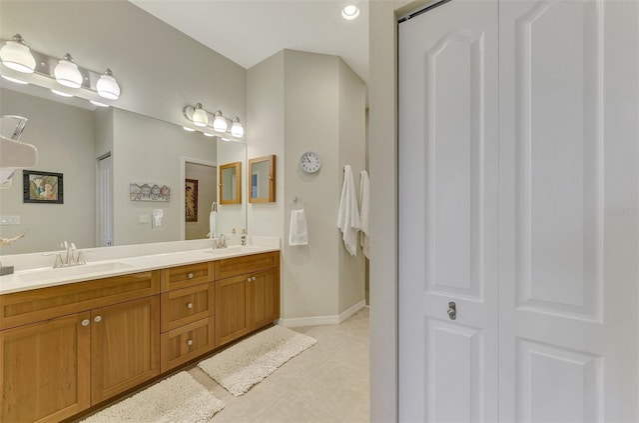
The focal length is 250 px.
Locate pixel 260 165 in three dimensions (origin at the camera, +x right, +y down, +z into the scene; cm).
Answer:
(-70, -54, 294)

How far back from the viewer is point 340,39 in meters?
2.58

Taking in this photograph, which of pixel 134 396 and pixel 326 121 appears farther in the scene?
pixel 326 121

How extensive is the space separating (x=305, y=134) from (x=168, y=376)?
2.50m

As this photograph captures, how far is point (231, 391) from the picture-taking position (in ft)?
5.62

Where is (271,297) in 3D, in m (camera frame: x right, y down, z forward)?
(-0.52, 0.92, 2.71)

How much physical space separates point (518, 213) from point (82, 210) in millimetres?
2692

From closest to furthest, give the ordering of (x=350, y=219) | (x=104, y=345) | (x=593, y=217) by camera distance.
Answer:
(x=593, y=217), (x=104, y=345), (x=350, y=219)

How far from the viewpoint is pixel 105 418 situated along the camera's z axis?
1.48 metres

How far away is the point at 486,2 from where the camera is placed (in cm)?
92

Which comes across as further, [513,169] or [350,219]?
[350,219]

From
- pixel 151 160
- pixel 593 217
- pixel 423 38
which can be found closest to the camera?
pixel 593 217

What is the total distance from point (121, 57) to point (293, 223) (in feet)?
6.74

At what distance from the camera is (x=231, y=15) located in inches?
89.3

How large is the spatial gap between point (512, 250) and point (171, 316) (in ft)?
6.99

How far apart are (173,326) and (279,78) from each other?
2.61 m

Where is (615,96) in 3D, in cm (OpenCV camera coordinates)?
(88, -34, 74)

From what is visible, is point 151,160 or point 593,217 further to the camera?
point 151,160

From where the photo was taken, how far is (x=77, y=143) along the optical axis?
6.17ft

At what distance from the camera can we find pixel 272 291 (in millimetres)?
2723

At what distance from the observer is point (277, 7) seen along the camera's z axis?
2172 mm

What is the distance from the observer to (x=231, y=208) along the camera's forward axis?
119 inches

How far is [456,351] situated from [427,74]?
3.66ft
